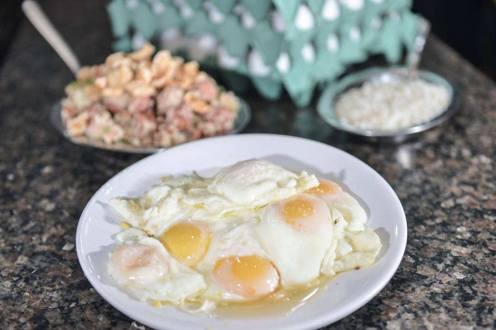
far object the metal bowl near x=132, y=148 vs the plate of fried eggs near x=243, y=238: the metal bowl
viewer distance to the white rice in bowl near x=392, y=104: 78 cm
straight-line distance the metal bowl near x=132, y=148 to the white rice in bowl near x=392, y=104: 27 cm
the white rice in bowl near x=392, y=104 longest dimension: 12 cm
